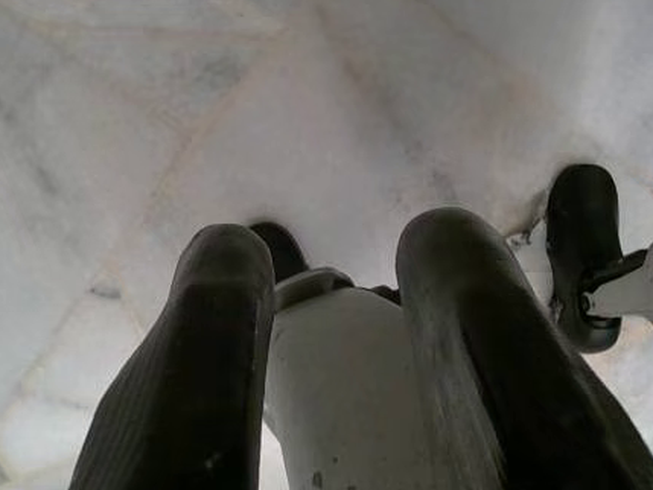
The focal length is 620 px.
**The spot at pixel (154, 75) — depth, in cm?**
about 60.3 cm

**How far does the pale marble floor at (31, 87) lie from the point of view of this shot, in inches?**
about 23.5 in

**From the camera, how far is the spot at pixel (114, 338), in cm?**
about 62.6 cm

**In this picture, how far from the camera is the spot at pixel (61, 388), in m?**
about 0.628 m

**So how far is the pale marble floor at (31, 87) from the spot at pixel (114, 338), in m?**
about 0.268 m

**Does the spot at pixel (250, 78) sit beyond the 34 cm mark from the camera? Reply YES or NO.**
YES

